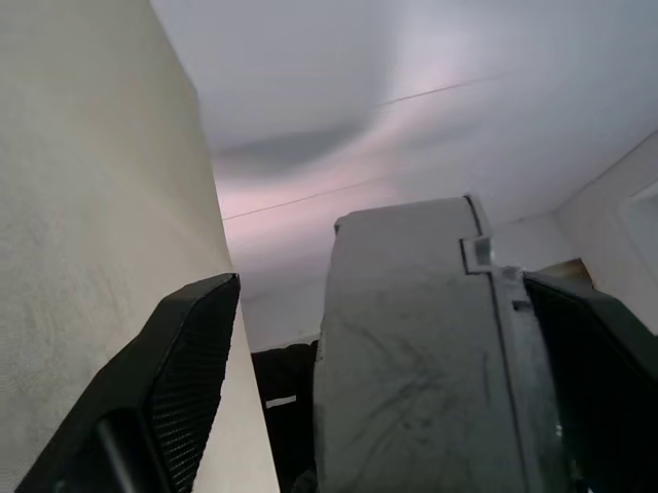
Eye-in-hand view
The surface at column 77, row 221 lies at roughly 23.3 centimeters from the camera.
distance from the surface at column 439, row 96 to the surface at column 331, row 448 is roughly 89.6 centimeters
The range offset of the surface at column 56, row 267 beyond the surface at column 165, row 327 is 12.7 centimeters.
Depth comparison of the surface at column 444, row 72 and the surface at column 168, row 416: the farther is the surface at column 444, row 72.
